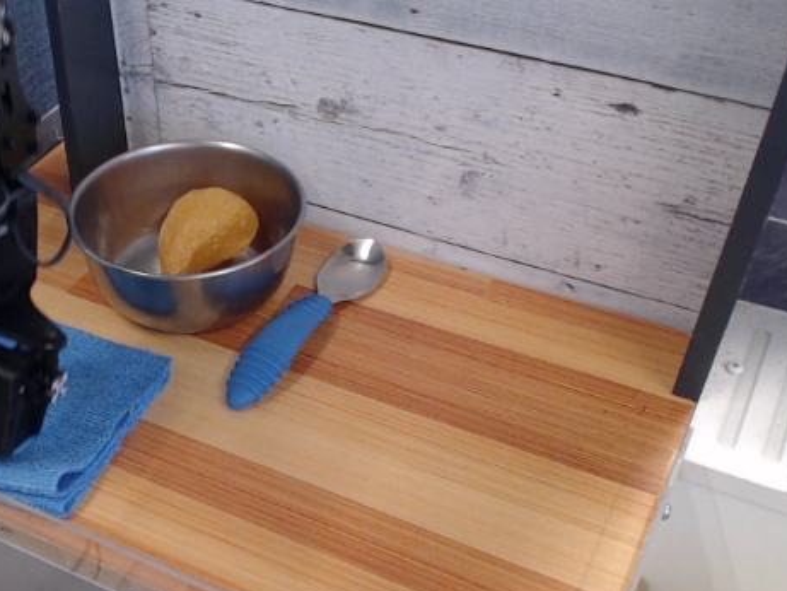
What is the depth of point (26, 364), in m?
0.414
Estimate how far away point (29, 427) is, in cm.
45.3
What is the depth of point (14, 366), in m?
0.413
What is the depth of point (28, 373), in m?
0.417
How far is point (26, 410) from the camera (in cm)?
44.5
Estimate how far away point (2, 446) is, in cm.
43.4
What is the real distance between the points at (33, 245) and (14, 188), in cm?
2.9
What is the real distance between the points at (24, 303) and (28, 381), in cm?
3.3
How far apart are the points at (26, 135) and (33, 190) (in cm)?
2.7
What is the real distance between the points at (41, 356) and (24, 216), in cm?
5.8
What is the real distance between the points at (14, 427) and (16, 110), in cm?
12.7
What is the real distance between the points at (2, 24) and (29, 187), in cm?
7.1
